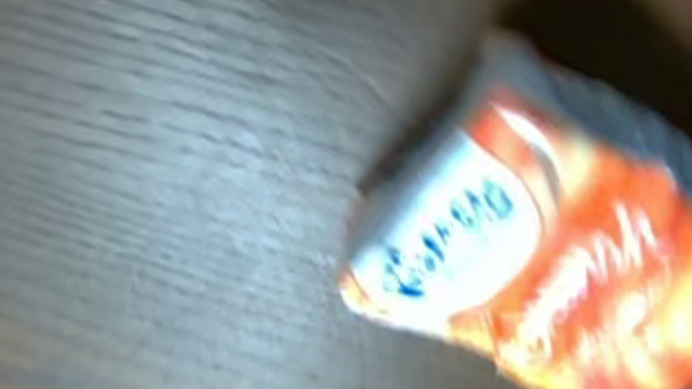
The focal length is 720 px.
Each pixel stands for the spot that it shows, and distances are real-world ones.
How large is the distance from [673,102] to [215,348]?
0.123 m

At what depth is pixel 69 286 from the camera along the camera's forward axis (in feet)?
0.611

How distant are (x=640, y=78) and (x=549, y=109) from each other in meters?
0.036

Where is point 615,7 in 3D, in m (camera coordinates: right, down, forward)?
(0.048, -0.034, 0.137)

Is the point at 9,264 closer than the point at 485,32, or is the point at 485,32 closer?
the point at 485,32

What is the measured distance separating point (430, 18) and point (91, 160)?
84 millimetres

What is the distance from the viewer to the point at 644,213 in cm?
12.5

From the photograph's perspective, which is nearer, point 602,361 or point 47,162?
point 602,361

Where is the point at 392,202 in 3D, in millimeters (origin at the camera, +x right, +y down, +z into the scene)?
(8, 2, 139)

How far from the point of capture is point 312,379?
19.2 centimetres

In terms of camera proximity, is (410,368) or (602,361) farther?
(410,368)

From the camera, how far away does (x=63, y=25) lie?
150 millimetres

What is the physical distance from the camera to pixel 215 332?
18.8 cm

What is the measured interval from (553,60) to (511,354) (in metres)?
0.057

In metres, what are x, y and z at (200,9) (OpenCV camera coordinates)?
(-0.030, -0.038, 0.145)

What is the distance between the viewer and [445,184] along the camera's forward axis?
0.122 meters

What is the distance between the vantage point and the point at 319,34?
14.5cm

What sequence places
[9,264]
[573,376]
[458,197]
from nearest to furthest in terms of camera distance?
[458,197]
[573,376]
[9,264]

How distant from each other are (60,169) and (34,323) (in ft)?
0.179

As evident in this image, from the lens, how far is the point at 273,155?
0.525 feet

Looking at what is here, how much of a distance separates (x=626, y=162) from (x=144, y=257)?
0.373 feet

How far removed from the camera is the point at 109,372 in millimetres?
201

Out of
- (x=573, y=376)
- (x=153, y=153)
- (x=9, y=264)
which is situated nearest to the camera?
(x=573, y=376)
